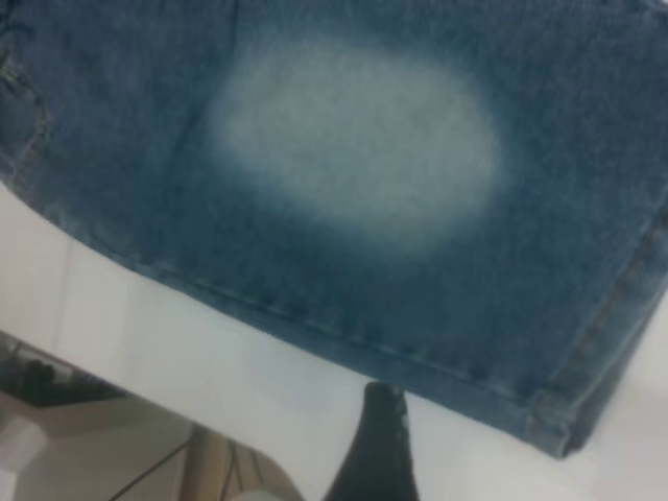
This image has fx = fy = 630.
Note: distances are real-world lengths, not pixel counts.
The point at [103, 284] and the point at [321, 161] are 17 cm apart.
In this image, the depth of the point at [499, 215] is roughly 29 cm.
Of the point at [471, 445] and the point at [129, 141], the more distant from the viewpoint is the point at [129, 141].
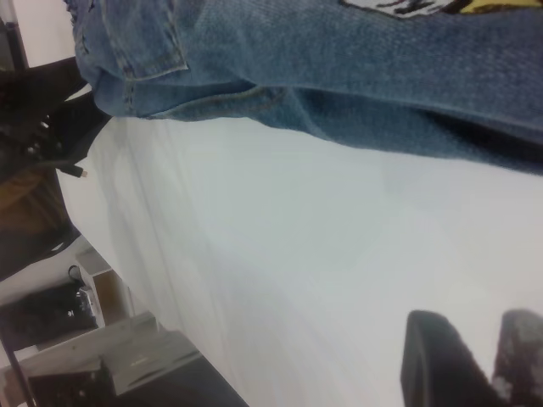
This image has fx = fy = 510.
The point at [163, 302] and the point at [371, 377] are 32 cm apart.
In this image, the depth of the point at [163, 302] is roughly 53 cm.
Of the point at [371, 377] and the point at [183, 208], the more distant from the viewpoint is the point at [183, 208].
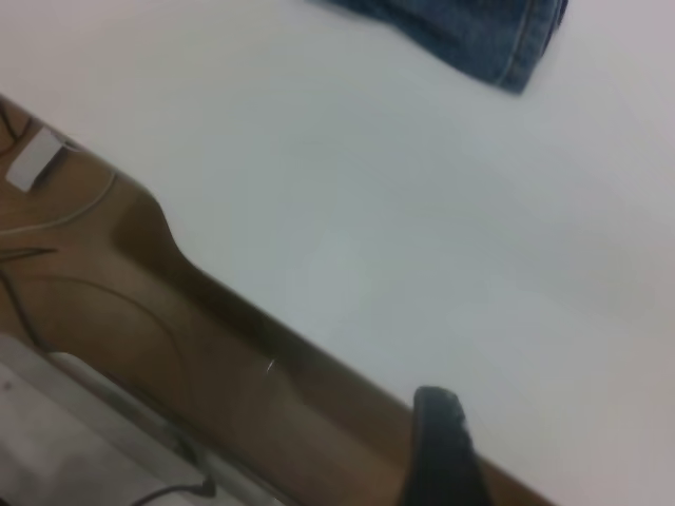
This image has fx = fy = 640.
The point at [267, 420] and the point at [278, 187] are 78 cm apart.
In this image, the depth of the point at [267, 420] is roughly 111 cm.
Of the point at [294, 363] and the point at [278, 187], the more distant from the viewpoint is the point at [294, 363].
